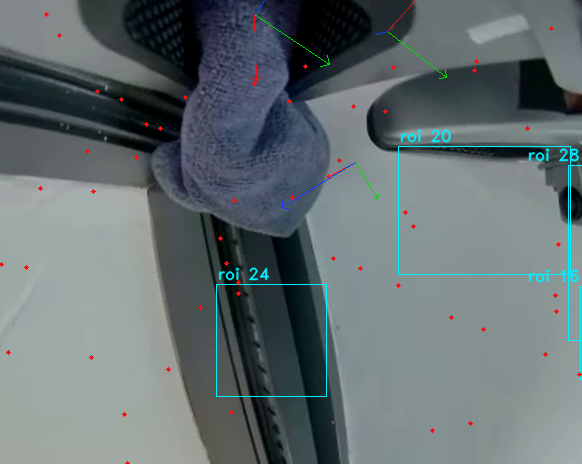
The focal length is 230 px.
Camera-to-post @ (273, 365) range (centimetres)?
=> 14.1
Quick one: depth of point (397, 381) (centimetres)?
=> 19.3
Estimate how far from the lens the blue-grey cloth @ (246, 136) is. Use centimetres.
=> 8.1
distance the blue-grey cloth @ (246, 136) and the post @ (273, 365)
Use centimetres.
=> 13.6
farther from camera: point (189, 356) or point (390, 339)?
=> point (390, 339)
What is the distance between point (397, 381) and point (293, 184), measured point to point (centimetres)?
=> 20.4
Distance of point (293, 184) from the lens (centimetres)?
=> 10.3
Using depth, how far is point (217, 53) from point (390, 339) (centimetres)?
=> 23.1
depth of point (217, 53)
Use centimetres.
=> 6.2
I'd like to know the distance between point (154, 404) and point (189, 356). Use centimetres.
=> 4.4
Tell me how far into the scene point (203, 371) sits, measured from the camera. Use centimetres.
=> 14.8
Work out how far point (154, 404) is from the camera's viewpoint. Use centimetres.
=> 12.8
